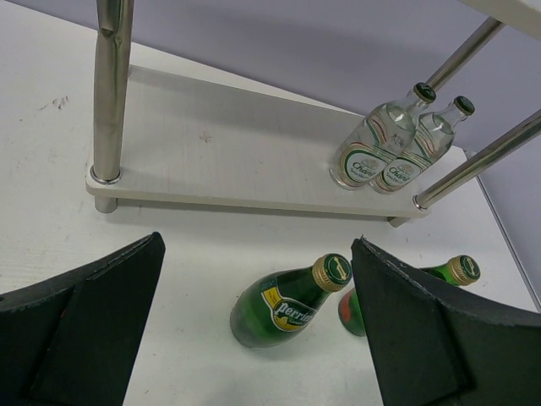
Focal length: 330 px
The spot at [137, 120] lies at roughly 39.6 centimetres from the camera.
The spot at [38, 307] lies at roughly 7.2 centimetres from the camera.
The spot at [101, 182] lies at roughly 33.7 centimetres from the camera.
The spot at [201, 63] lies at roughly 59.5 centimetres from the camera.
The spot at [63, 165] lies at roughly 39.8 centimetres from the camera.
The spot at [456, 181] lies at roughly 47.4 centimetres from the camera.
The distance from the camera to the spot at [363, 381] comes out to 41.4 centimetres.
